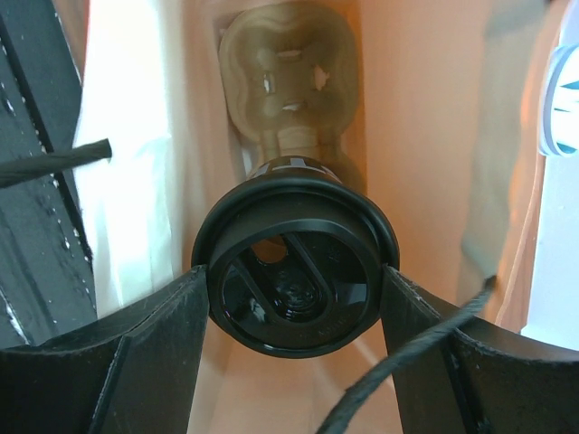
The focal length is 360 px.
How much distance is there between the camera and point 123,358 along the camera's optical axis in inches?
2.55

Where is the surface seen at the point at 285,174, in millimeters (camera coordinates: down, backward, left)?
(-19, -139, 4)

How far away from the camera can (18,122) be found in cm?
24.8

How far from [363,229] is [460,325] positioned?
0.059m

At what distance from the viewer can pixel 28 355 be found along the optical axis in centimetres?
4.4

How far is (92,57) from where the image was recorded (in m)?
0.112

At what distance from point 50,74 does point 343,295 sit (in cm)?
26.3

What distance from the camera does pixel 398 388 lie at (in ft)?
0.344

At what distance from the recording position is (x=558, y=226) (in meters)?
0.677

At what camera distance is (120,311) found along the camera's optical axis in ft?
0.295

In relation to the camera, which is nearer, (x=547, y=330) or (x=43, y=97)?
(x=43, y=97)

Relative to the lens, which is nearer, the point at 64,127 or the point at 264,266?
the point at 264,266

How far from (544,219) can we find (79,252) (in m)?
0.782

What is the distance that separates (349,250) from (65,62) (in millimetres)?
257

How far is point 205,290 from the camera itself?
124 mm

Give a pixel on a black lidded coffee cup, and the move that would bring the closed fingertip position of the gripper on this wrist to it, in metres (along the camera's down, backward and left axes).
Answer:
[294,271], offset (0.001, 0.009, -0.001)

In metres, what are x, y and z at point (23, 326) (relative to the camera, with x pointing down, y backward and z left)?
(0.083, -0.279, 0.217)

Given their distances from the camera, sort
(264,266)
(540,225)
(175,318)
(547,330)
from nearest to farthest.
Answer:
1. (175,318)
2. (264,266)
3. (540,225)
4. (547,330)

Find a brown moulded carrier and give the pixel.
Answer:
(285, 72)
